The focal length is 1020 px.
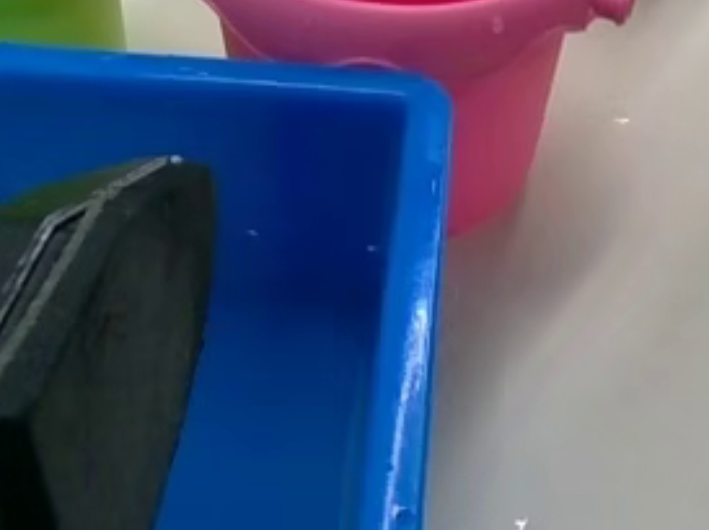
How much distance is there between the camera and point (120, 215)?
7.5 cm

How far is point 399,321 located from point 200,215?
0.326 ft

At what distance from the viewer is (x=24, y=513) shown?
6.6 centimetres

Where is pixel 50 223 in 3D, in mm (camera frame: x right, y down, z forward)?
(-21, -3, 74)

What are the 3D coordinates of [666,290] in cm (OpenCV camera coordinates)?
(9.3, 0.8, 29.7)

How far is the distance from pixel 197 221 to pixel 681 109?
0.30 m

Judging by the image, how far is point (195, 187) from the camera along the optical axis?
0.10m

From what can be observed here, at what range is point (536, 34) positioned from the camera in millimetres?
247

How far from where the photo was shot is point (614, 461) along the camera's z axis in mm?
257

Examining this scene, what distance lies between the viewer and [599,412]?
268mm

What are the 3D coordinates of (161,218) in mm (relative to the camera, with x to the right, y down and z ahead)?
(-15, -4, 84)

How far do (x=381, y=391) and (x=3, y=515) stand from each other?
4.74 inches

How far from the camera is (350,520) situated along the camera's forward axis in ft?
0.76

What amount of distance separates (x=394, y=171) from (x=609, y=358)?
0.09 meters

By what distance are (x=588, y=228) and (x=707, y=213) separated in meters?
0.04

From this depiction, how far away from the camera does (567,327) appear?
0.943 feet

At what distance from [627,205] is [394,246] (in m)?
0.14

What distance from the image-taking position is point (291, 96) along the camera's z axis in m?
0.23
